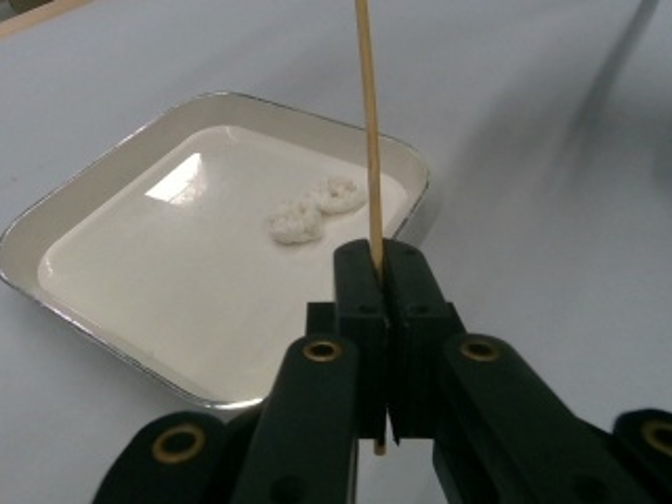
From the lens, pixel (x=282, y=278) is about 19.0cm away.
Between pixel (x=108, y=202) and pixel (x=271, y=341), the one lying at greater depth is pixel (x=108, y=202).
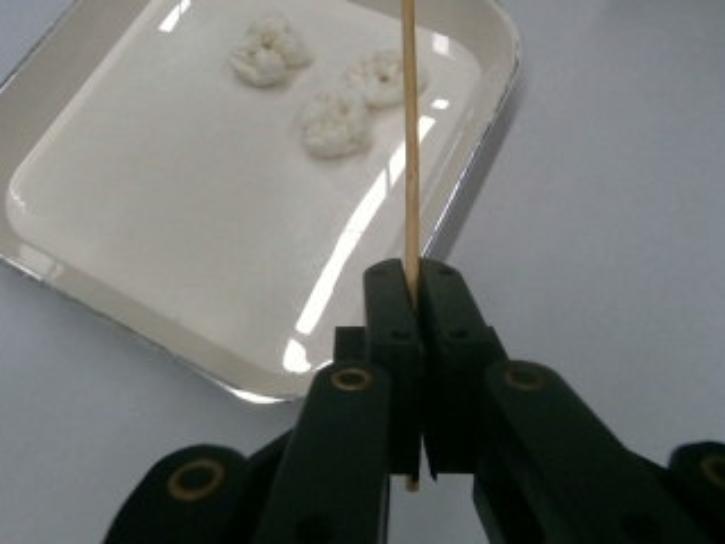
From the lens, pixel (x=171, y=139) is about 17.1cm away.
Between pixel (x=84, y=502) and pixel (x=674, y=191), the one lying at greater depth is pixel (x=674, y=191).
